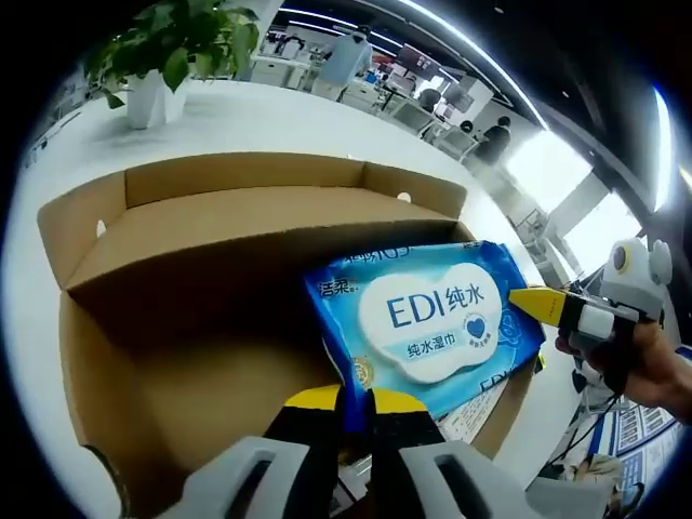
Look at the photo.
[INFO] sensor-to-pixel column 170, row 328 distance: 10 centimetres
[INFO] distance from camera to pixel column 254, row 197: 16 centimetres
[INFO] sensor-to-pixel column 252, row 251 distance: 10 centimetres
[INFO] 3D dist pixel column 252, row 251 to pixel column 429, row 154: 85 centimetres
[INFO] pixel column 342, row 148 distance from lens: 41 centimetres
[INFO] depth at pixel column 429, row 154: 73 centimetres
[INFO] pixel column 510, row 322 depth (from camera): 14 centimetres
